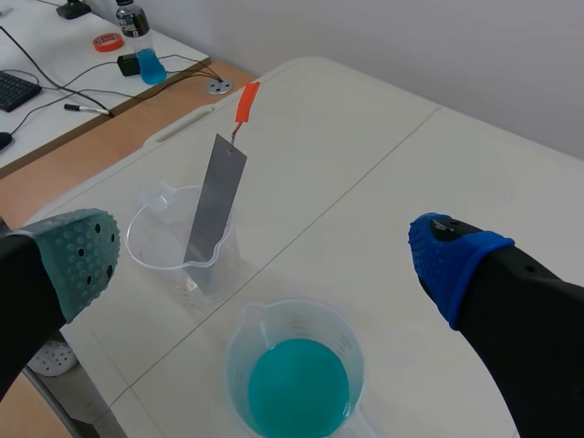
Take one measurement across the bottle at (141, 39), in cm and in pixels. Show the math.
Physical size ≈ 5.8 cm
Edge pixels: (130, 44), (150, 36)
Size in the image = sqrt((150 - 130)^2 + (44 - 36)^2) = 22 px
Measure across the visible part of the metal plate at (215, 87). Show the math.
Physical size ≈ 7.4 cm
Edge pixels: (206, 88), (232, 85)
Size in the image = sqrt((232 - 206)^2 + (88 - 85)^2) = 26 px
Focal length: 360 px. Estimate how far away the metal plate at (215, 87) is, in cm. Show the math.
Distance = focal length * physical size / size in the image = 360 * 7.4 / 26 = 102.5 cm
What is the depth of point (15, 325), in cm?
7.6
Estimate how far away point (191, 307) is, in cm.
35.1
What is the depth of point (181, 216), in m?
0.354
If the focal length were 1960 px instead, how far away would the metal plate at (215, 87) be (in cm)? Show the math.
Distance = focal length * physical size / size in the image = 1960 * 7.4 / 26 = 557.8 cm
